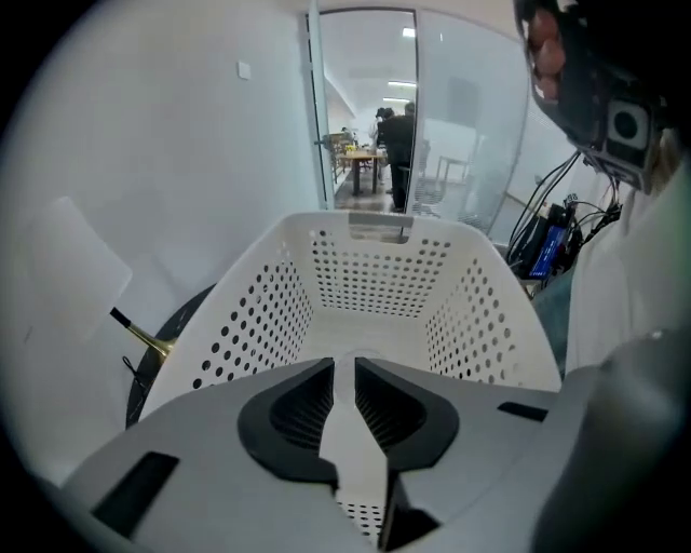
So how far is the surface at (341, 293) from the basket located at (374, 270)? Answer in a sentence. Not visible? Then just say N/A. Measured point to point, the surface at (341, 293) and the basket located at (374, 270) are 7.7 cm apart.
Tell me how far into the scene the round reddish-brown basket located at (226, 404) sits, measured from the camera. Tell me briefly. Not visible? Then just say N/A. N/A
